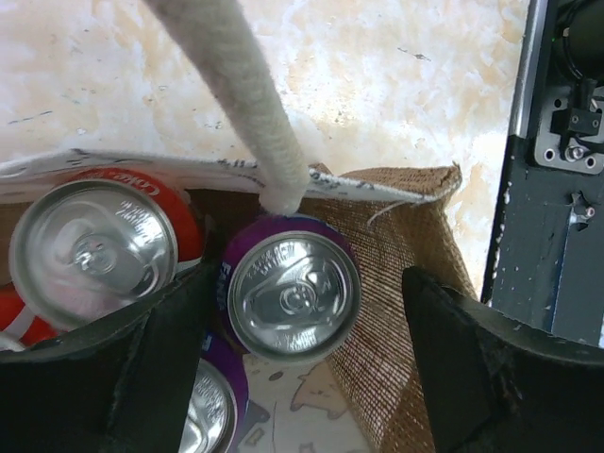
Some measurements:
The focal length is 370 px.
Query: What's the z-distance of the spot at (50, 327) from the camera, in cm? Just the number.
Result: 13.7
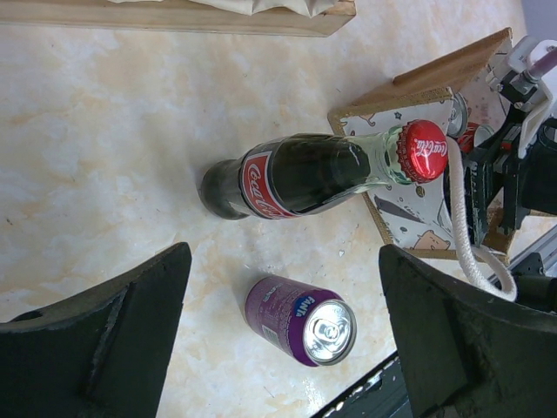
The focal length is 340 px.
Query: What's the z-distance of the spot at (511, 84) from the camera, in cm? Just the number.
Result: 24.4
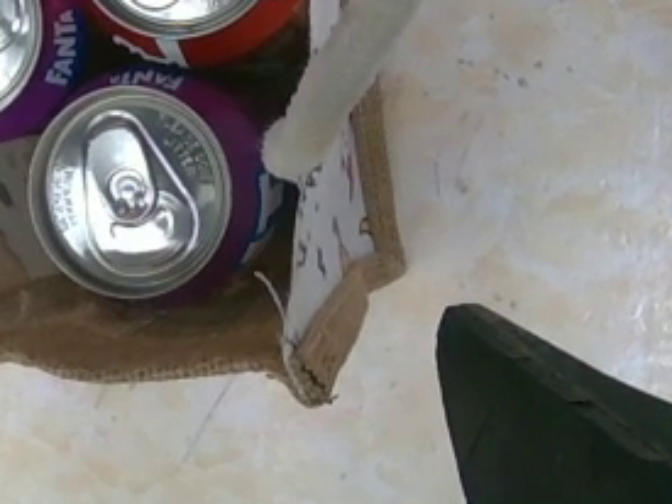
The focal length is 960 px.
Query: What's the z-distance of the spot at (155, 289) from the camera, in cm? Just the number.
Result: 24.0
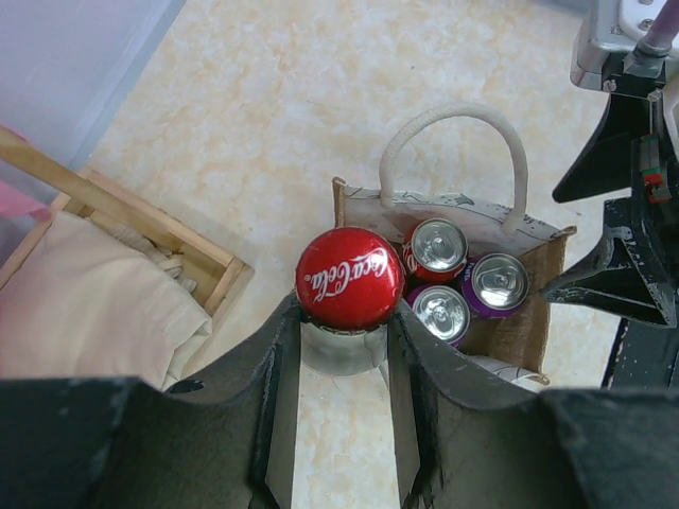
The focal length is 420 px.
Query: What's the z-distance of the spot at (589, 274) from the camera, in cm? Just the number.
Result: 24.3
